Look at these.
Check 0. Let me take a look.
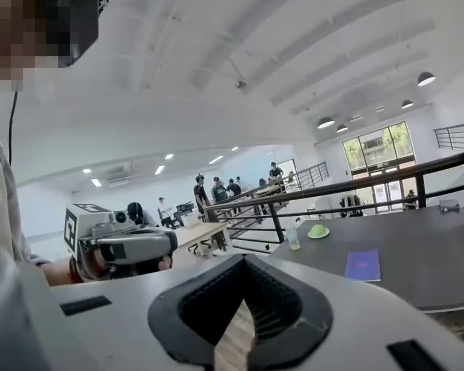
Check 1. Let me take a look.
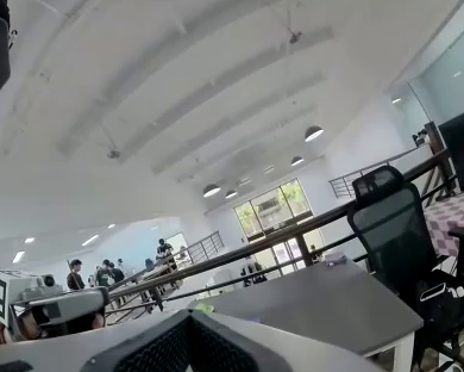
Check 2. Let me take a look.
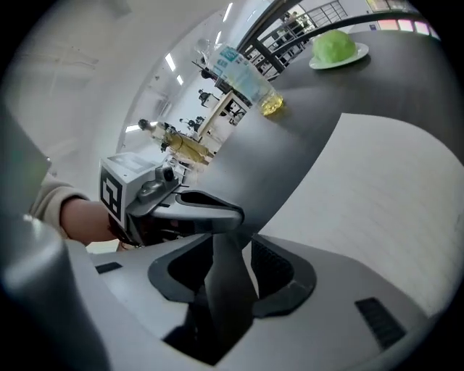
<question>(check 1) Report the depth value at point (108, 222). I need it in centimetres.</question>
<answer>303 cm.</answer>
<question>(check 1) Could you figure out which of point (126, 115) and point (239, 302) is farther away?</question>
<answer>Point (126, 115).</answer>
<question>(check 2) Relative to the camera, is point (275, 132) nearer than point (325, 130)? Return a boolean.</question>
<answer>False</answer>
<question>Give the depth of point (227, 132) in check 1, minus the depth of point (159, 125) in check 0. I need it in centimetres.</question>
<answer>263 cm.</answer>
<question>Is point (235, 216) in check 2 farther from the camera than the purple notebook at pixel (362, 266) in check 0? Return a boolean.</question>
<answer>False</answer>
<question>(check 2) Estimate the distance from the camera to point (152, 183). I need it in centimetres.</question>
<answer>13 cm.</answer>
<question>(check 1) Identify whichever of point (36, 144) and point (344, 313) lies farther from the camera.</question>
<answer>Point (36, 144).</answer>
